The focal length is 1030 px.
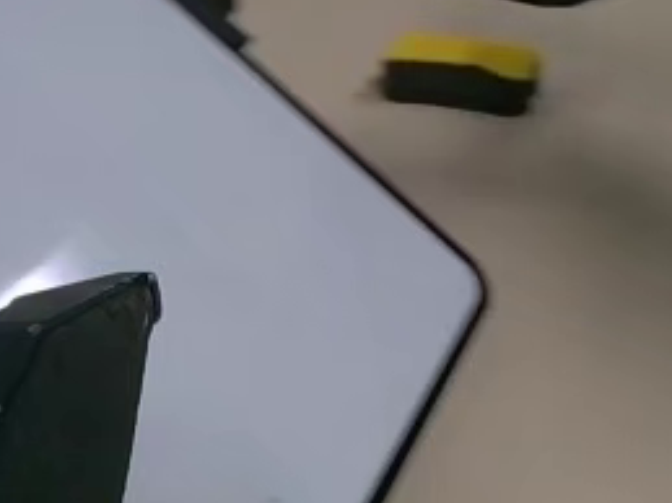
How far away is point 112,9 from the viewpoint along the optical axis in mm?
302

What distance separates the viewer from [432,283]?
1.018ft

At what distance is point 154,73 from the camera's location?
0.973 feet

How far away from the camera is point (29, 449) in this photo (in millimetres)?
71

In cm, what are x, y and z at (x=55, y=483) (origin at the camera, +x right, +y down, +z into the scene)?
(-2.0, 1.7, 7.6)

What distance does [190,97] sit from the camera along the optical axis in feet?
0.981

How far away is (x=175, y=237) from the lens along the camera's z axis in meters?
0.268

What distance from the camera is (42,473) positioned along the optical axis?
0.074 meters

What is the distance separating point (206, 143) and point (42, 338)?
22.0cm

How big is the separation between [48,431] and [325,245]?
22.3 centimetres

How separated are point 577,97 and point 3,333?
0.431 m

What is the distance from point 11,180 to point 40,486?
0.190 metres

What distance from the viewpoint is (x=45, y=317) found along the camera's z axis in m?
0.080

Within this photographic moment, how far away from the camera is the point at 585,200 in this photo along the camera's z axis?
0.399 metres

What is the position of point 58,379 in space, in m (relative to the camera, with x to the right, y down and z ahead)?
(-0.020, 0.009, 0.077)

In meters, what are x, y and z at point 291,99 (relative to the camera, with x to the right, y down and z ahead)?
(-0.013, -0.047, 0.320)

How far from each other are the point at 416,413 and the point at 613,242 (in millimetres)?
135
